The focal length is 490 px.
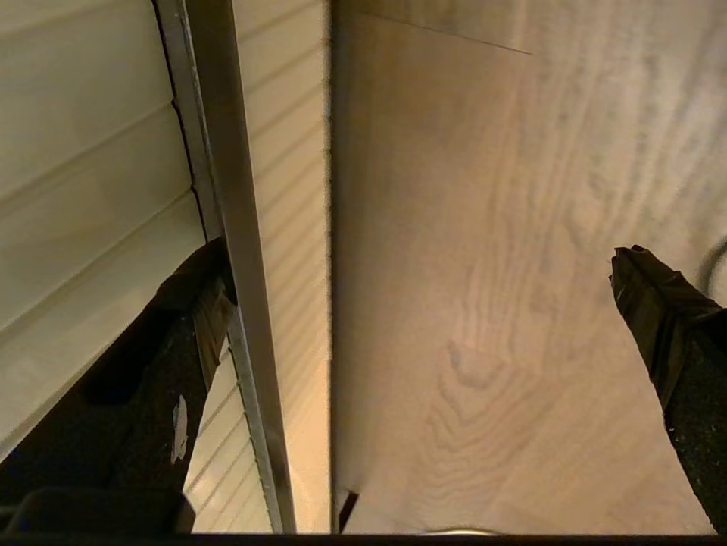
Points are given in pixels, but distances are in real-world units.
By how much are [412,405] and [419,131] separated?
1.195 feet

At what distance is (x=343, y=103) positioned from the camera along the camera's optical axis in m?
0.383

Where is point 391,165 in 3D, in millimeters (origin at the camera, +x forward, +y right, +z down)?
(399, 23, -87)

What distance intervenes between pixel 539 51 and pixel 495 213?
125mm

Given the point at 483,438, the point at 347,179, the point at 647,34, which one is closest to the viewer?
the point at 647,34

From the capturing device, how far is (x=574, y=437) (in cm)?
52.1

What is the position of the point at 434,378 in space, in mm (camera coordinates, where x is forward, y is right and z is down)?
(557, 80, 118)

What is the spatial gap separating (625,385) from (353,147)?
0.326 meters

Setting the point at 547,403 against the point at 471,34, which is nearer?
the point at 471,34

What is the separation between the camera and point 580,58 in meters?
0.290

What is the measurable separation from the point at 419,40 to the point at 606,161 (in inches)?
5.85

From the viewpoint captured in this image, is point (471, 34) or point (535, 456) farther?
point (535, 456)

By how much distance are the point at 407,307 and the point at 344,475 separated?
47.7 centimetres

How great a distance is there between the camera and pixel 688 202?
31.6 cm

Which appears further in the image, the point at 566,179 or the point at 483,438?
the point at 483,438

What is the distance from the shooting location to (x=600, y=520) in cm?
60.6

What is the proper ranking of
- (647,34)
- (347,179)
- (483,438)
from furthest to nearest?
(483,438) > (347,179) > (647,34)

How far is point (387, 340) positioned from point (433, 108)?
276 mm

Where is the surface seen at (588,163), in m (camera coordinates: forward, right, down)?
(0.328, 0.152, -0.075)

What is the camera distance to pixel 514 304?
436 millimetres

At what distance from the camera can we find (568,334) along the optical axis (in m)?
0.432

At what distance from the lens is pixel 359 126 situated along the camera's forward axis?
0.389 meters

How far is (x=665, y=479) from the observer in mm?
504
